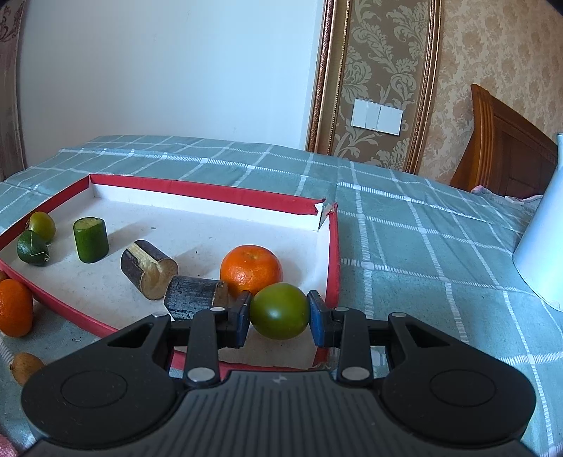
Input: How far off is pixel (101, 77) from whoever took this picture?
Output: 64.6 centimetres
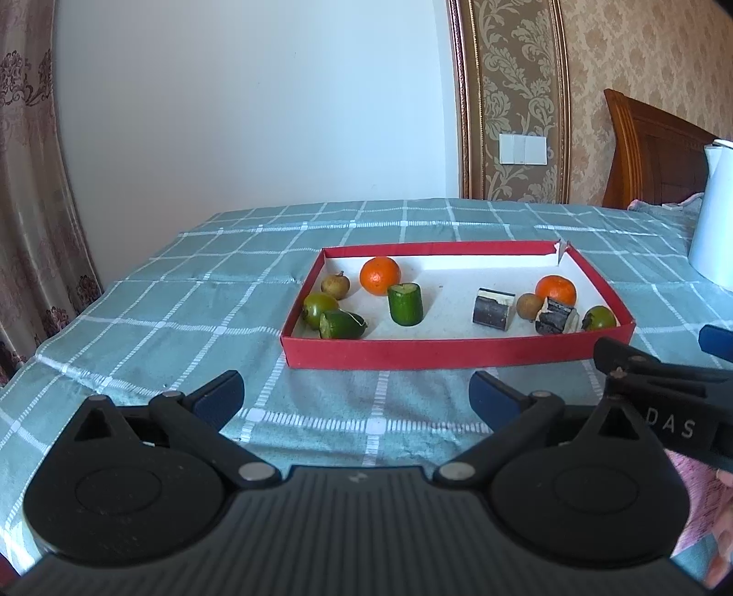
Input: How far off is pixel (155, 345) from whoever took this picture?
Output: 32.1 centimetres
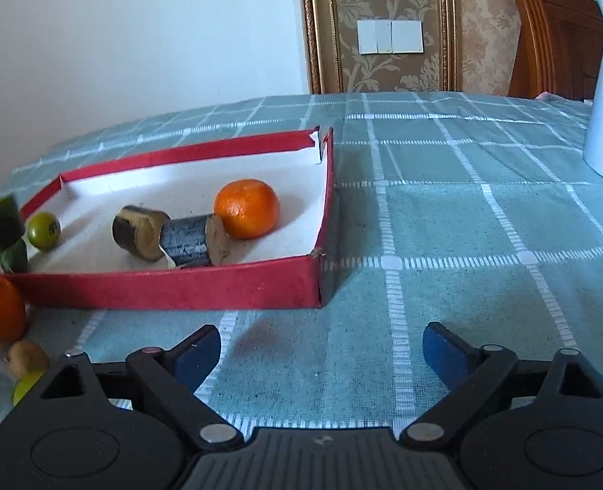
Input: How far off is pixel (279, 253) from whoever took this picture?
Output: 22.3 centimetres
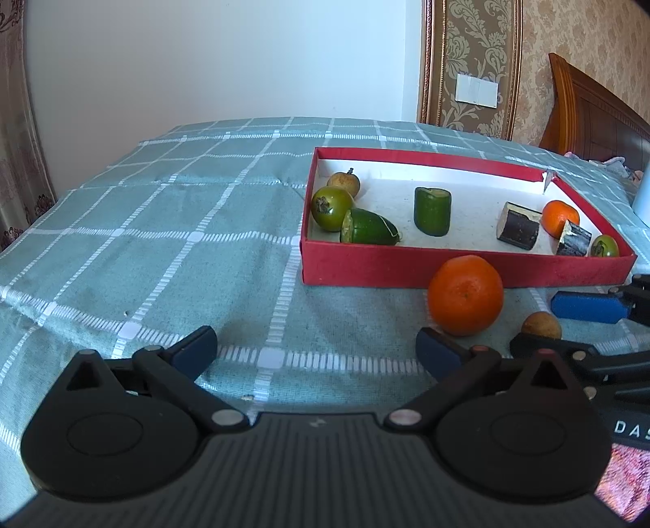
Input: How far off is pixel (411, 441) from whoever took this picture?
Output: 5.2 centimetres
